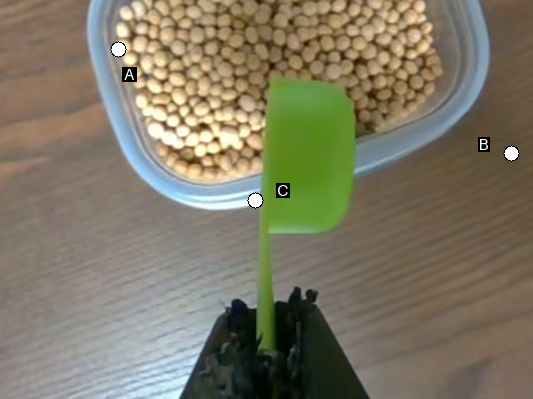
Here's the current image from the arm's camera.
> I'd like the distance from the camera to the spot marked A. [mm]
215mm.
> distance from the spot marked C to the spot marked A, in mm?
86mm.
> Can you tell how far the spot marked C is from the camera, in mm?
217mm.
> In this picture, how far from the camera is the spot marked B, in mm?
291mm.
